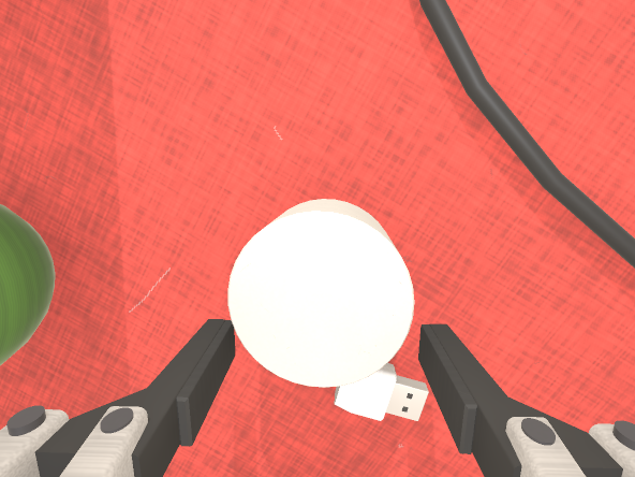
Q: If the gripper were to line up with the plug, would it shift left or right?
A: Right.
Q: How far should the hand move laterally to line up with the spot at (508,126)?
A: 5.1 centimeters right.
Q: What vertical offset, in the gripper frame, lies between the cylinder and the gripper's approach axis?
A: 1.8 centimeters up.
